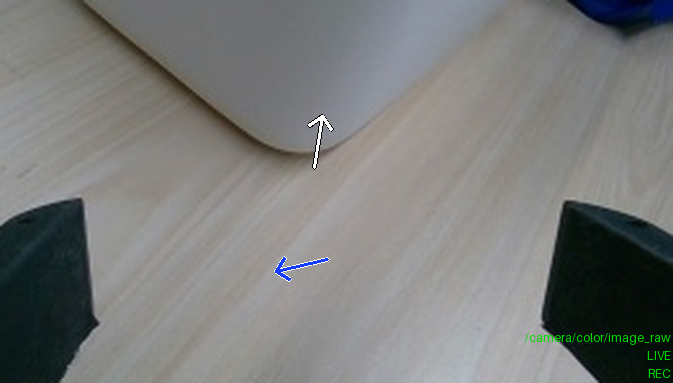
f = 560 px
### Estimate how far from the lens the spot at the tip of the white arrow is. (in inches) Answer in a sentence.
By my estimate, the spot at the tip of the white arrow is 8.8 in from the camera.

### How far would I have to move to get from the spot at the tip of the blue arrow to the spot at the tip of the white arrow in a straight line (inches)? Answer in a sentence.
The vector from the spot at the tip of the blue arrow to the spot at the tip of the white arrow has a length of 2.5 in.

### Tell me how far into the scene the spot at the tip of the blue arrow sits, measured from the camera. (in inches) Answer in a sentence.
In this image, the depth of the spot at the tip of the blue arrow is roughly 8.2 in.

